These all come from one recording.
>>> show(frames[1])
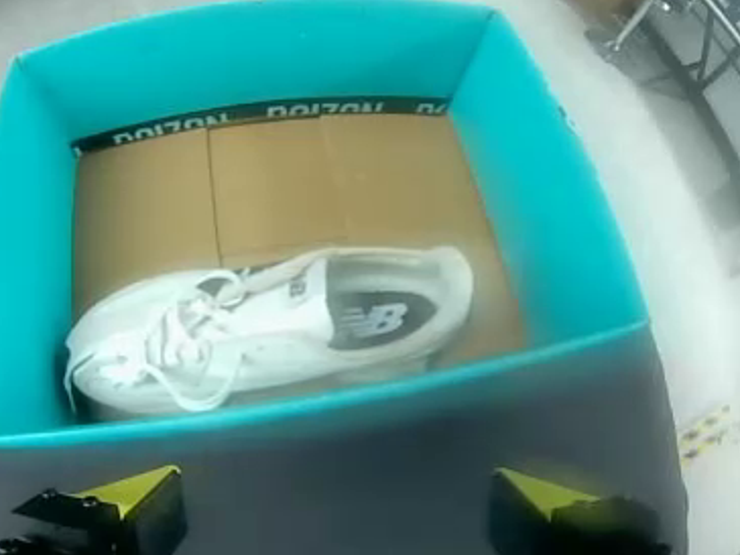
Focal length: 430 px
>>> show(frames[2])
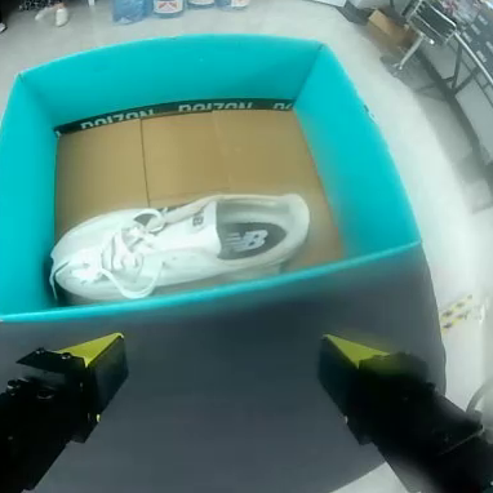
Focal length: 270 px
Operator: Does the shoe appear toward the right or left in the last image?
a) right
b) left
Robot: b
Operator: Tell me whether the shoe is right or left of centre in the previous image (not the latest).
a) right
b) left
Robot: b
